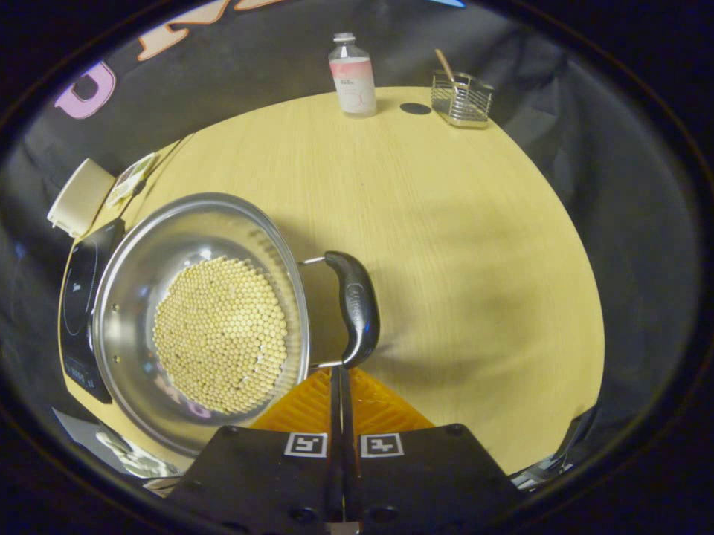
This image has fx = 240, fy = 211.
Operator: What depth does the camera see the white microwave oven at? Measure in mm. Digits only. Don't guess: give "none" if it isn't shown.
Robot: none
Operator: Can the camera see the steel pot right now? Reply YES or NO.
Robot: YES.
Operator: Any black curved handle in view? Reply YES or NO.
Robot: YES.
